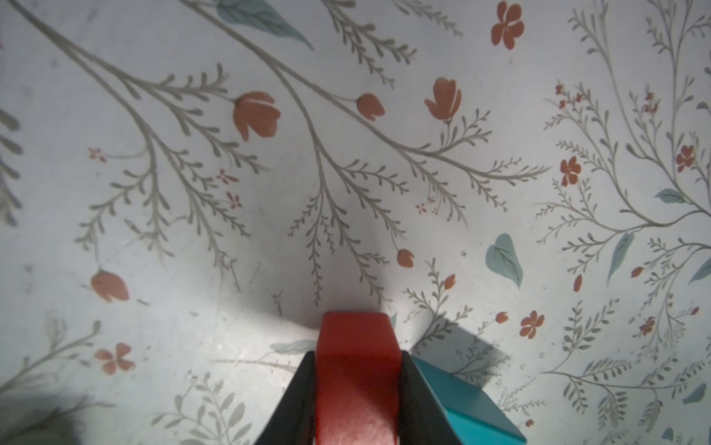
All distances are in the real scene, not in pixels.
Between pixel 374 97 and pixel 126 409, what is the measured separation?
0.480 ft

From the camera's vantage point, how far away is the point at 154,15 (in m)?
0.075

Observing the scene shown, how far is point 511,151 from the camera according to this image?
0.383 ft

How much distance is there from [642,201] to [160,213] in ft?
0.803

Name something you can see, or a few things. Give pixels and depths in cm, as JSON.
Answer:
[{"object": "small red block", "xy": [355, 385], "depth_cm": 8.1}]

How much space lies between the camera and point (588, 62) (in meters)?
0.118

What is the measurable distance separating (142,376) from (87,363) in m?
0.017

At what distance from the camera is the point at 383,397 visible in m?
0.081

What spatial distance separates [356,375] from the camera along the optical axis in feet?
0.265

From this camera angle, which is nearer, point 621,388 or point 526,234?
point 526,234

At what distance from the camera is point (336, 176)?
0.098 metres

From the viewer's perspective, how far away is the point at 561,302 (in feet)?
0.479

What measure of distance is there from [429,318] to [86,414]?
0.141 meters

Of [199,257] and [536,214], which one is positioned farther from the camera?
[536,214]

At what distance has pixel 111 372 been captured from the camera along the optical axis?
91mm

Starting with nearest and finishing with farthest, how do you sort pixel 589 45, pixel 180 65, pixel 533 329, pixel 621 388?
1. pixel 180 65
2. pixel 589 45
3. pixel 533 329
4. pixel 621 388

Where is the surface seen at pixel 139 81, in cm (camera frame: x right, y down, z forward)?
(-6.7, -4.1, 7.7)

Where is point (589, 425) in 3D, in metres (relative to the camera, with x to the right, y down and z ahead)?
(0.170, 0.138, 0.179)
